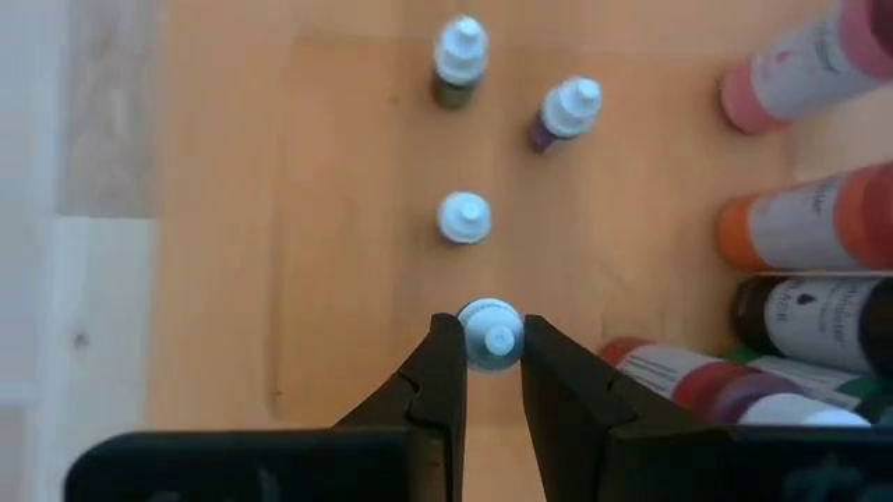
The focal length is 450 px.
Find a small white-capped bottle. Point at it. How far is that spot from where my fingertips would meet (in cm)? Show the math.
Where the fingertips would meet: at (491, 330), depth ~ 10.9 cm
Small white-capped bottle: at (572, 103), depth ~ 15.6 cm
Forward = object depth - fingertip depth = 15.6 - 10.9 = 4.7 cm
Right of the fingertips ~ 3.2 cm
Down from the fingertips ~ -7.0 cm
Total distance = sqrt(forward**2 + right**2 + down**2) = sqrt(4.7**2 + 3.2**2 + (-7.0)**2) = 9.0 cm
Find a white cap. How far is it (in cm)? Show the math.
Pixel: (461, 49)
Edge pixels: (436, 48), (486, 52)
Size in pixels = sqrt((486 - 436)**2 + (52 - 48)**2) = 50 px
True size ~ 1.7 cm
Depth = focal length * true size / size in pixels = 450 * 1.7 / 50 = 15.3 cm
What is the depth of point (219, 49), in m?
0.19
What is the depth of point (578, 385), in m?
0.07
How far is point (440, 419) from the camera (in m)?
0.06
